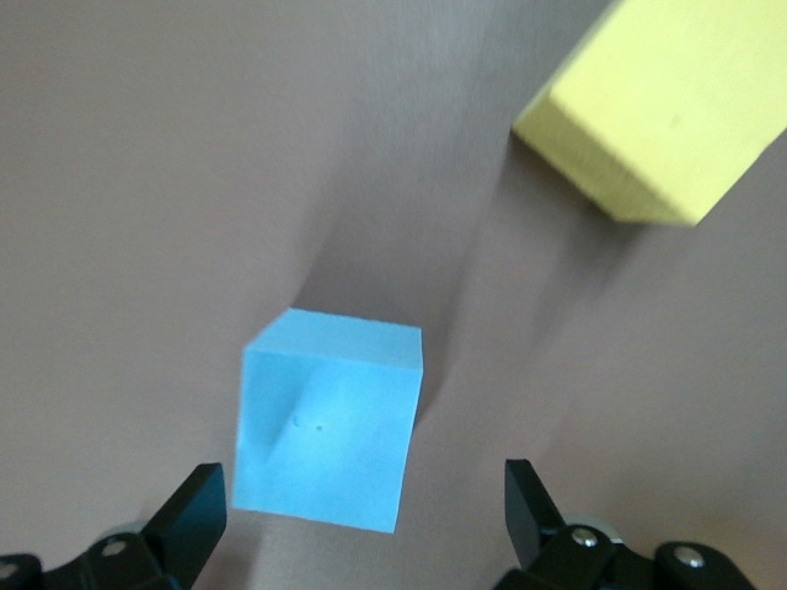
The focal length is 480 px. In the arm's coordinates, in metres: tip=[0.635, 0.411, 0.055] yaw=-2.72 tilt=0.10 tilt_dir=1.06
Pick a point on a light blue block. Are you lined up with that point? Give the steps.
Light blue block: pixel (332, 381)
Where the gripper would land: (365, 470)
Error right in the image ≈ -0.009 m
Error up in the image ≈ 0.033 m
Image right, in the arm's axes = (cos(yaw), sin(yaw)) = (cos(-2.72), sin(-2.72)) = (-0.912, -0.409)
Image up, in the arm's axes = (-sin(yaw), cos(yaw)) = (0.409, -0.912)
Move = error right × image right + error up × image up = -0.009 × (-0.912, -0.409) + 0.033 × (0.409, -0.912) = (0.022, -0.026) m
Goal = tip + move = (0.635, 0.411) + (0.022, -0.026) = (0.657, 0.385) m
Distance to move = √(0.022² + (-0.026)²) = 0.034 m
Lined up (within 0.02 m)? 0.034 ≥ 0.02, so no
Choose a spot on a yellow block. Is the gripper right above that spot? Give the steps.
Yellow block: pixel (665, 103)
Where the gripper would land: (365, 470)
Error right in the image ≈ 0.090 m
Error up in the image ≈ 0.118 m
Image right, in the arm's axes = (cos(yaw), sin(yaw)) = (cos(-2.72), sin(-2.72)) = (-0.912, -0.409)
Image up, in the arm's axes = (-sin(yaw), cos(yaw)) = (0.409, -0.912)
Move = error right × image right + error up × image up = 0.090 × (-0.912, -0.409) + 0.118 × (0.409, -0.912) = (-0.034, -0.144) m
Goal = tip + move = (0.635, 0.411) + (-0.034, -0.144) = (0.601, 0.267) m
Distance to move = √((-0.034)² + (-0.144)²) = 0.148 m
Lined up (within 0.02 m)? 0.148 ≥ 0.02, so no
